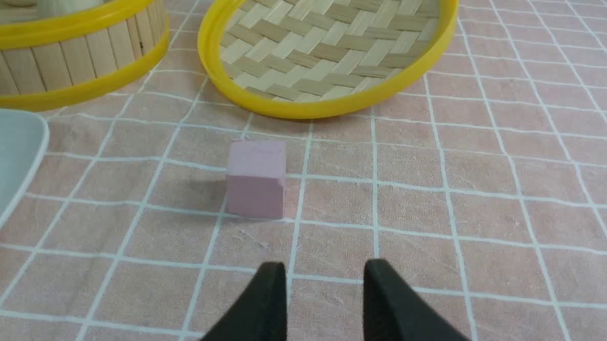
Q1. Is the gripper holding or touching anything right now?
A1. No, the dark gripper fingers don't appear to be holding anything.

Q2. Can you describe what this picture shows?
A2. Two dark gripper fingers point toward a small pinkish-purple block on a checked surface, with yellow-rimmed woven containers and part of a pale, smooth-edged item behind and to the side.

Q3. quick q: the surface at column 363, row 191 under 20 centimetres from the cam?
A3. nope

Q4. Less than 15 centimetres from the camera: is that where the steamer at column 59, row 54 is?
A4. nope

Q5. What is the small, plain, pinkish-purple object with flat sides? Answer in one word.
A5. Block

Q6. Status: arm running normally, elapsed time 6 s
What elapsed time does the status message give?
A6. 6 s

